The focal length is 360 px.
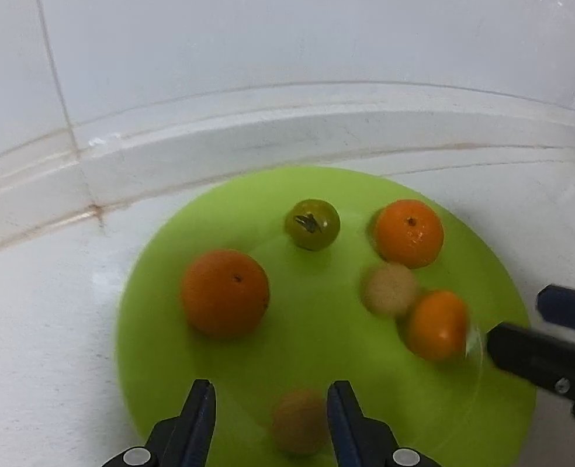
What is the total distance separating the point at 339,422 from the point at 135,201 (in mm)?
204

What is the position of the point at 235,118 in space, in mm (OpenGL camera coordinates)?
(-34, 80, -236)

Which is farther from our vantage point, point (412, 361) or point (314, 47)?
point (314, 47)

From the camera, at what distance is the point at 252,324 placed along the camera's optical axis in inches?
6.11

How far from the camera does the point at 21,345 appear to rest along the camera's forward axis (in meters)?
0.153

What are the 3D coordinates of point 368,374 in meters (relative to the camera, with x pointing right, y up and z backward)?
(0.039, -0.066, -0.158)

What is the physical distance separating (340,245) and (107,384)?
15.0 centimetres

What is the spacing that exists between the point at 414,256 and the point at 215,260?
4.17 inches

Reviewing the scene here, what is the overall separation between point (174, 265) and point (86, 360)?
0.224 feet

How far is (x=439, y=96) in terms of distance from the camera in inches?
11.54

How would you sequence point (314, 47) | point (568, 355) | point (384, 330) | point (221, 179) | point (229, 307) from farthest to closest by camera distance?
point (221, 179) → point (314, 47) → point (384, 330) → point (229, 307) → point (568, 355)

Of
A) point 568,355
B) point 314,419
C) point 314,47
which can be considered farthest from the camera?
point 314,47

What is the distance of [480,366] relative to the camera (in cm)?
15.8

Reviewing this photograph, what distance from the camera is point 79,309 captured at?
173mm

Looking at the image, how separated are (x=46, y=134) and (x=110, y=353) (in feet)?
0.476

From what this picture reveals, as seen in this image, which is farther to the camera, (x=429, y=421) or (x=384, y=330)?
(x=384, y=330)

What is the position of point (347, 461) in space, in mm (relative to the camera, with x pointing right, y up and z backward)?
(16, -57, -77)

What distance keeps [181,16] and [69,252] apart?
0.530 feet

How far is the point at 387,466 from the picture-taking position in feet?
0.219

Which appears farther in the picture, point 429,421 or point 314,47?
point 314,47

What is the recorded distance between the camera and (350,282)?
0.639 ft

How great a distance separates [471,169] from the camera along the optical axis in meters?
0.310

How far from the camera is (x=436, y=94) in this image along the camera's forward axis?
0.957ft
